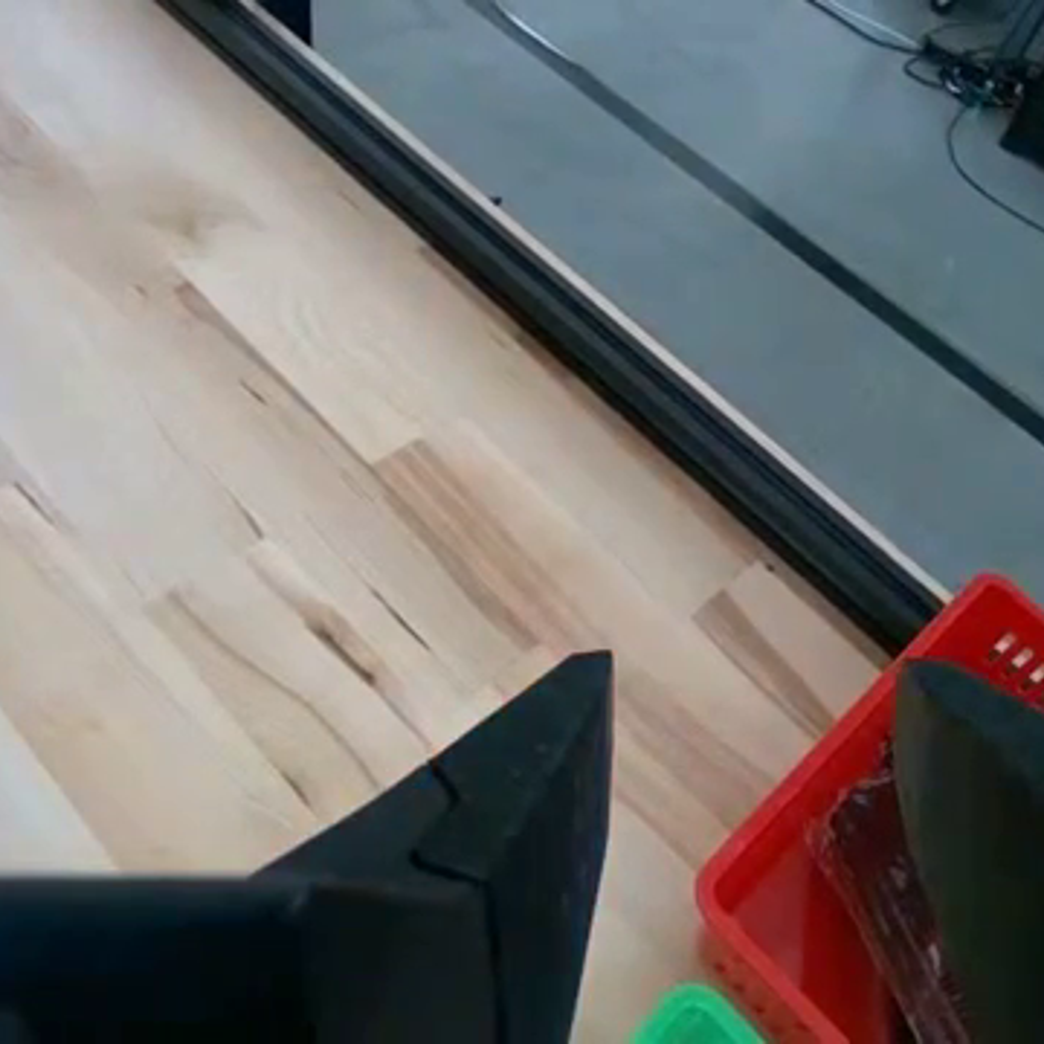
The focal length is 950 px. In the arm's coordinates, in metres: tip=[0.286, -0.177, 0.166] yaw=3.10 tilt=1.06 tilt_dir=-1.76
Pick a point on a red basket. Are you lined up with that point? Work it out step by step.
Red basket: at (784, 932)
Spot straight below the gripper: (532, 1019)
Error right in the picture ≈ 0.072 m
Error up in the picture ≈ 0.027 m
Picture right, in the arm's axes = (cos(yaw), sin(yaw)) = (cos(3.10), sin(3.10)) = (-0.999, 0.042)
Picture up, in the arm's axes = (-sin(yaw), cos(yaw)) = (-0.042, -0.999)
Move = error right × picture right + error up × picture up = 0.072 × (-0.999, 0.042) + 0.027 × (-0.042, -0.999) = (-0.073, -0.024) m
Target = tip + move = (0.286, -0.177) + (-0.073, -0.024) = (0.213, -0.201) m
Distance to move = √((-0.073)² + (-0.024)²) = 0.077 m
Lined up (within 0.02 m)? 0.077 ≥ 0.02, so no
